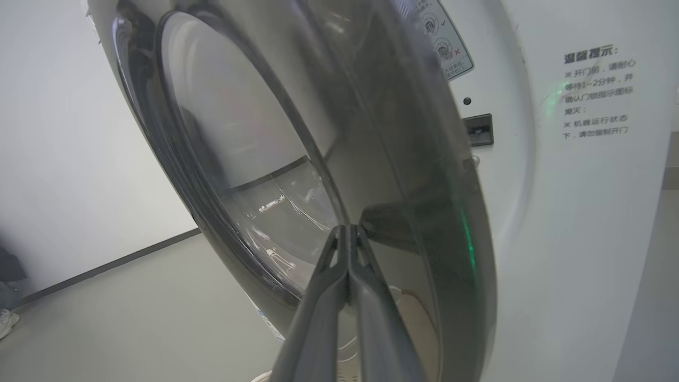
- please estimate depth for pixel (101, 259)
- 134.7 centimeters or so.
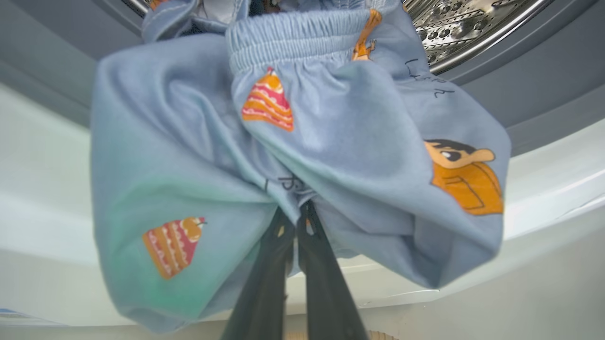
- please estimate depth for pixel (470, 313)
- 38.3 centimeters or so.
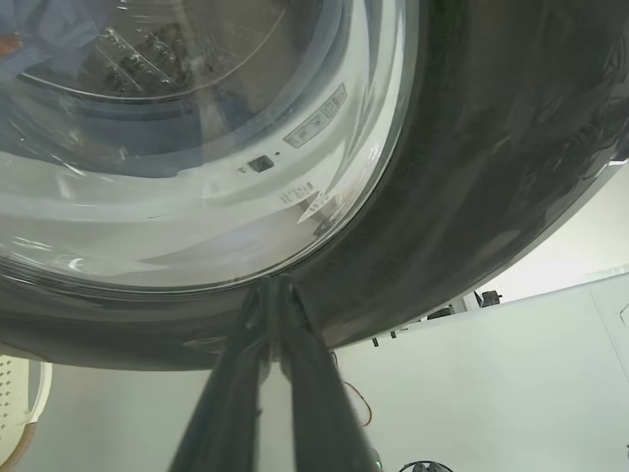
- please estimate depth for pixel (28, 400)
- 31.8 centimeters or so.
